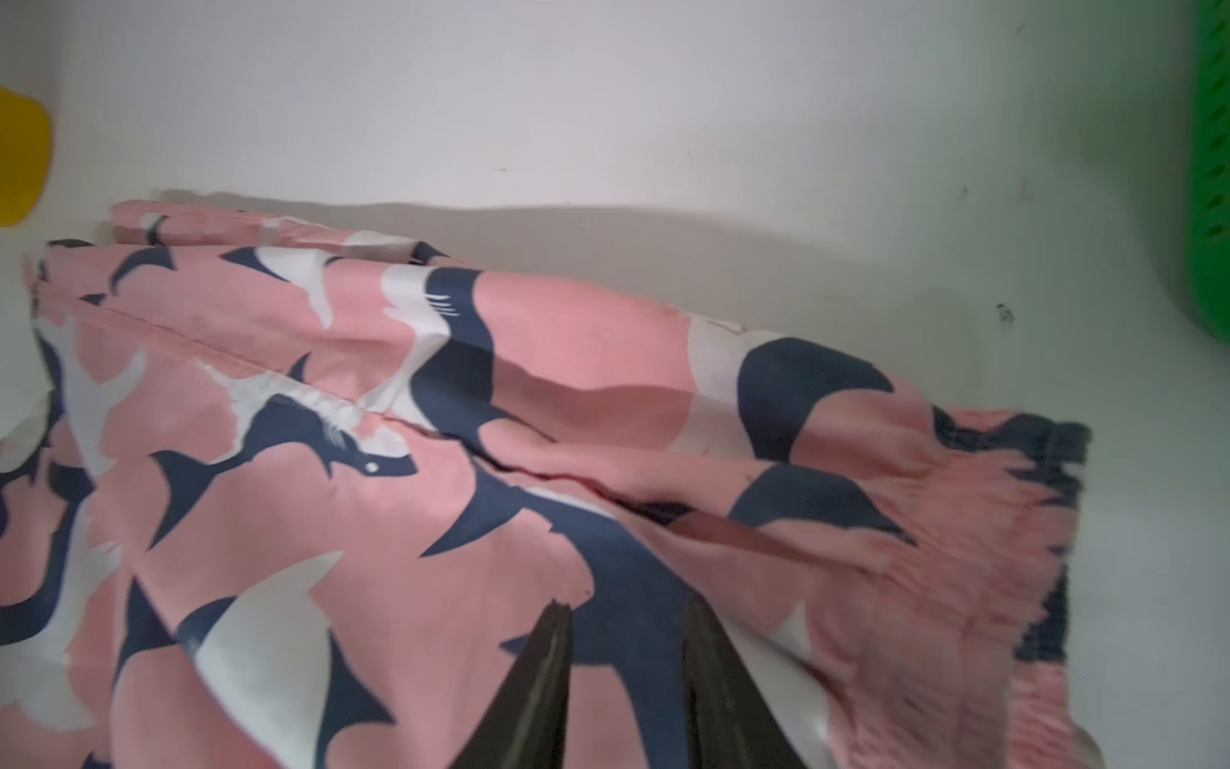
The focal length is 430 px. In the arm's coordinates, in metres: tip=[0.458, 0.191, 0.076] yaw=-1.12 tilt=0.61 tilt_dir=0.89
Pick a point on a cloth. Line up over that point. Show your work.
Cloth: pixel (352, 444)
Going straight down, the gripper lands at: (652, 572)
Error right in the picture ≈ -0.127 m
Error up in the picture ≈ 0.032 m
Picture right, in the arm's axes = (cos(yaw), sin(yaw)) = (cos(-1.12), sin(-1.12)) = (0.436, -0.900)
Picture up, in the arm's axes = (-sin(yaw), cos(yaw)) = (0.900, 0.436)
Move = error right × picture right + error up × picture up = -0.127 × (0.436, -0.900) + 0.032 × (0.900, 0.436) = (-0.027, 0.128) m
Goal = tip + move = (0.458, 0.191) + (-0.027, 0.128) = (0.431, 0.319) m
Length of the move = √((-0.027)² + 0.128²) = 0.131 m
Already lined up (within 0.02 m)? 0.131 ≥ 0.02, so no
